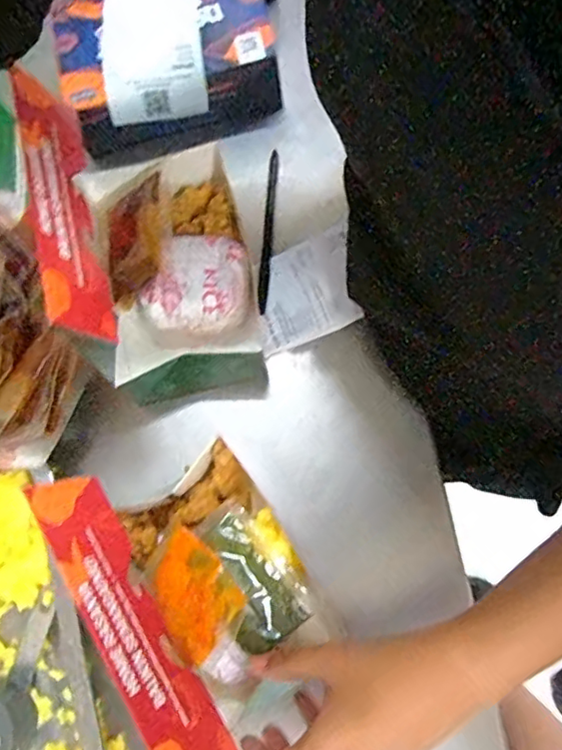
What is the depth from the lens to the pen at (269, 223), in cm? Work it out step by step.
Edge pixels: (276, 150), (261, 316)
Actual span parallel to the image plane ≈ 13.8 cm
Apparent span = √((276 − 261)² + (316 − 150)²) = 167 px
Focal length ≈ 580 px
Depth = focal length × actual span / apparent span = 580 × 13.8 / 167 = 47.9 cm
